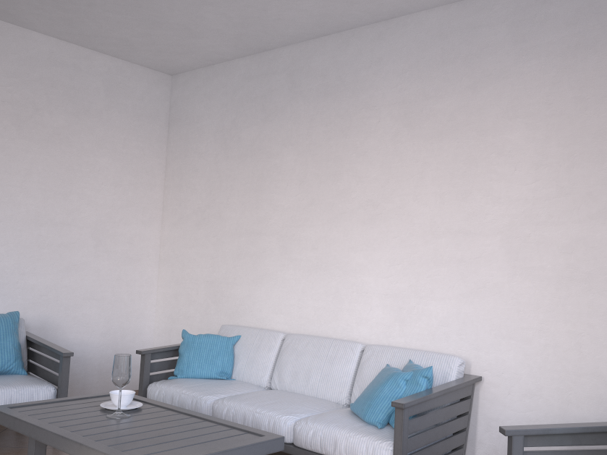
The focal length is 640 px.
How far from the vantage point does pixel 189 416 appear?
310 cm

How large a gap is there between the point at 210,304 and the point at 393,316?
1768 mm

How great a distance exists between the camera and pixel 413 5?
404 cm

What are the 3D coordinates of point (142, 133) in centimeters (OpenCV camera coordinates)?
(-140, -82, 563)

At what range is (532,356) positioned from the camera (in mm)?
3444

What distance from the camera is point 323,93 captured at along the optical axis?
15.2ft

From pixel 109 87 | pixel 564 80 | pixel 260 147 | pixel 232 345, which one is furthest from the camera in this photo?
pixel 109 87

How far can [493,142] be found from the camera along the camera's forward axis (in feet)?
12.1

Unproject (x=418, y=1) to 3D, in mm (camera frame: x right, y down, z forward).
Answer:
(716, -1409, 3970)

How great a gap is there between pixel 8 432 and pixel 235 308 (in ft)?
5.79

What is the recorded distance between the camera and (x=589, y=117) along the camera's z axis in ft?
11.0

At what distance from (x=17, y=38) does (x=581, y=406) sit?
4526mm

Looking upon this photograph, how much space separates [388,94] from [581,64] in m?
1.24

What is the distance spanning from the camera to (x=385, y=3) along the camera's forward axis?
404cm

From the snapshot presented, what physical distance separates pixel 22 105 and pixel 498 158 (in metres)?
3.47

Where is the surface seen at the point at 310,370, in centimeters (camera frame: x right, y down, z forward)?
(4, 91, 410)

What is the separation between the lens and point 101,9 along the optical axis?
4424mm

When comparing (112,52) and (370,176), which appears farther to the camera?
(112,52)

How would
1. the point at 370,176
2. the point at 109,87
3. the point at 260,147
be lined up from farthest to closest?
the point at 109,87
the point at 260,147
the point at 370,176

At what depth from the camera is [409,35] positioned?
13.7ft

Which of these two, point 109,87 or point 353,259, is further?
point 109,87

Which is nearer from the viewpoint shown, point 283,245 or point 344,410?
point 344,410

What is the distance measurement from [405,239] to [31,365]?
2771 mm
